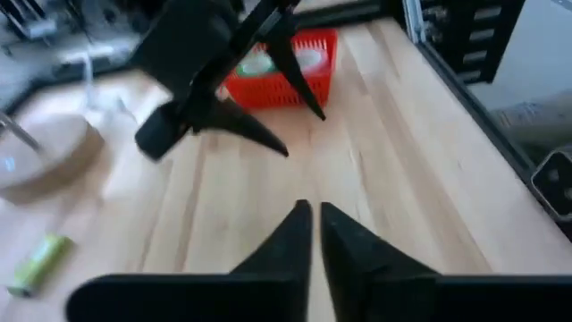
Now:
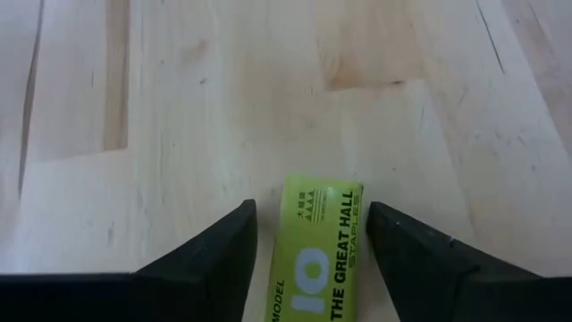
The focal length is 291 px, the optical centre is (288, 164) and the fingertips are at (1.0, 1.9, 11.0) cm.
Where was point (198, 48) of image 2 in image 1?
[223, 228]
